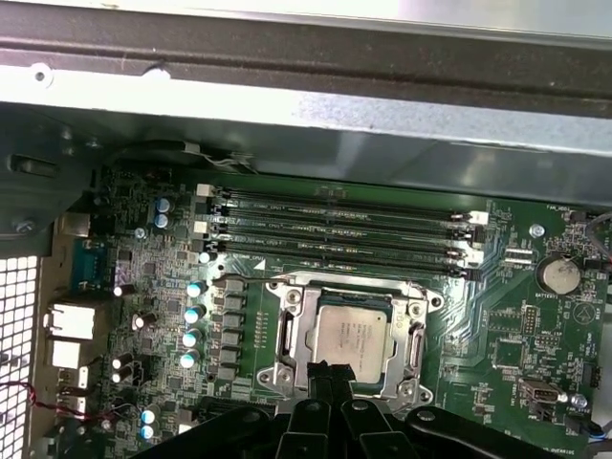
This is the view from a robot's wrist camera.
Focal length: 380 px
Do you know how wide the round silver coin battery at <557, 273> is (cm)?
2.1

Camera-to-round silver coin battery at <557, 273> range (cm)?
20.8

What distance is there between the round silver coin battery at <557, 273> and the green motherboard at <497, 316> (cm)?
4.0

please estimate depth for the green motherboard at <497, 316>
Report lengths in cm.
21.6

